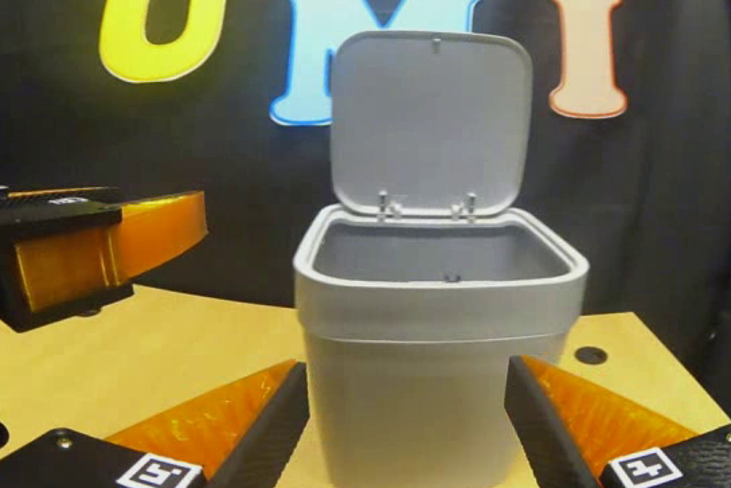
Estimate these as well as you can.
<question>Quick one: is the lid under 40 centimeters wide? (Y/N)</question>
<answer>Y</answer>
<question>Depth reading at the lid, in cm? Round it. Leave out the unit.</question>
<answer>40</answer>
